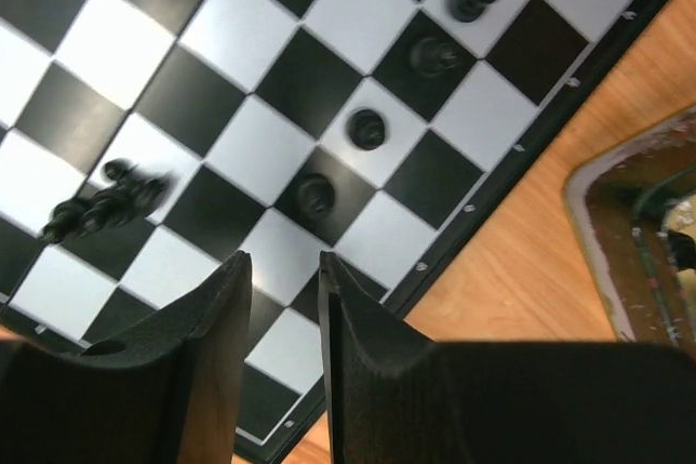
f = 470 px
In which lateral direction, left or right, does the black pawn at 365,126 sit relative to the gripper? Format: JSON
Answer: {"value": "right"}
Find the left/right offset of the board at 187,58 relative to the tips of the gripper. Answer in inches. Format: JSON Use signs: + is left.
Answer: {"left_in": 1.4}
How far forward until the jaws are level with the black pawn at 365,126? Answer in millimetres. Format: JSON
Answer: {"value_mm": 52}
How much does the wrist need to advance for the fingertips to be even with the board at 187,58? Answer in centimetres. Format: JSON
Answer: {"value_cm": 6.8}
